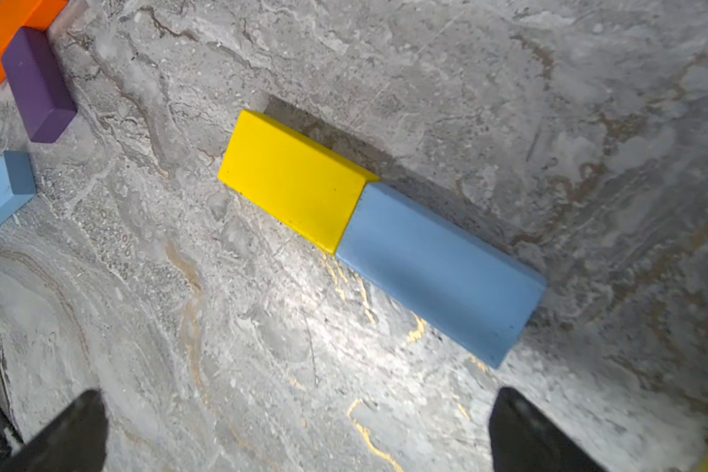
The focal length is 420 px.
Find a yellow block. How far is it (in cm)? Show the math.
Location: (293, 179)
Opposite edges: (270, 214), (313, 140)
Apparent span = sqrt((313 - 270)**2 + (214 - 140)**2) = 86 px
True span ~ 3.2 cm
Distance = focal length * true span / apparent span = 420 * 3.2 / 86 = 15.6 cm
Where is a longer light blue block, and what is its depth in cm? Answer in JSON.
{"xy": [435, 273], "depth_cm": 13.3}
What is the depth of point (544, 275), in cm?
13.3
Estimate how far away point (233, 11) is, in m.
0.196
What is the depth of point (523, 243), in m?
0.136
